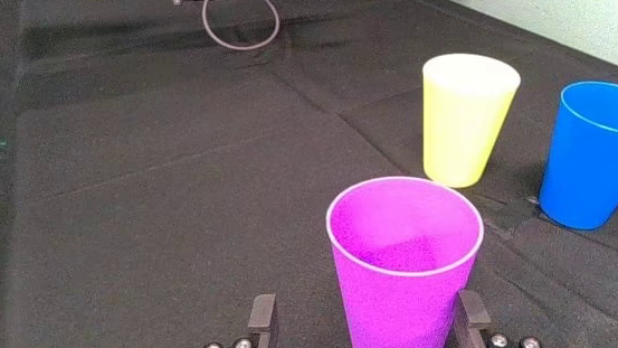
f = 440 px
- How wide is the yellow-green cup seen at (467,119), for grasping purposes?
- Roughly 5.4 cm
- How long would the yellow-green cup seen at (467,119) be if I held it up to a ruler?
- Roughly 9.6 cm
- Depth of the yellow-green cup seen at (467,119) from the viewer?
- Roughly 28.3 cm
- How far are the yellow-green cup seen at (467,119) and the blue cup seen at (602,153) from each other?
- Roughly 7.9 cm
